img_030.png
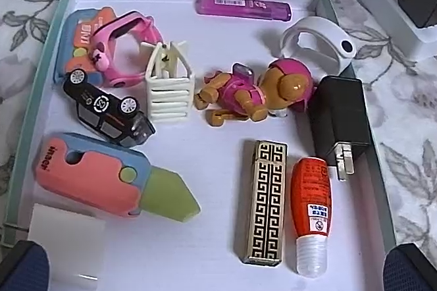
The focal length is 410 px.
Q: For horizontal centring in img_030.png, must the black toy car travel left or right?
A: Right
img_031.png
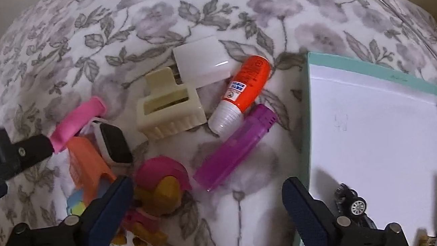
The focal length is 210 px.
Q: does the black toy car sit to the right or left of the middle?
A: Right
